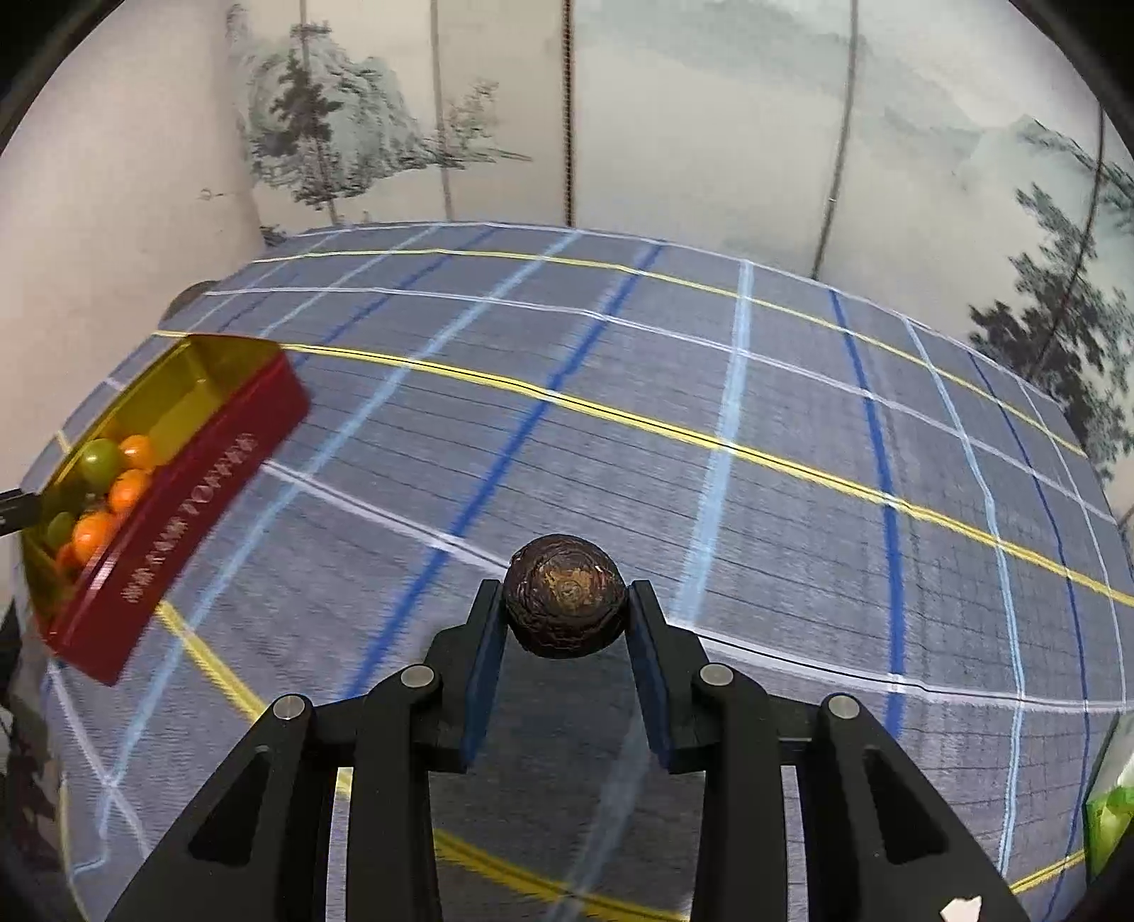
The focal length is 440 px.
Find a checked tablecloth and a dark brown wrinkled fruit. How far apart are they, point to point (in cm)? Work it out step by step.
Checked tablecloth: pixel (709, 440), depth: about 22.7 cm
Dark brown wrinkled fruit: pixel (565, 596), depth: about 10.7 cm
Offset across the image: about 9.4 cm
Depth offset = 22.7 - 10.7 = 12.0 cm
Total distance = sqrt(offset across the image^2 + depth offset^2) = sqrt(9.4^2 + 12.0^2) = 15.2 cm
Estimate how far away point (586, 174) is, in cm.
68.7
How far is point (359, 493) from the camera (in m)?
0.20
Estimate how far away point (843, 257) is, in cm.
59.4
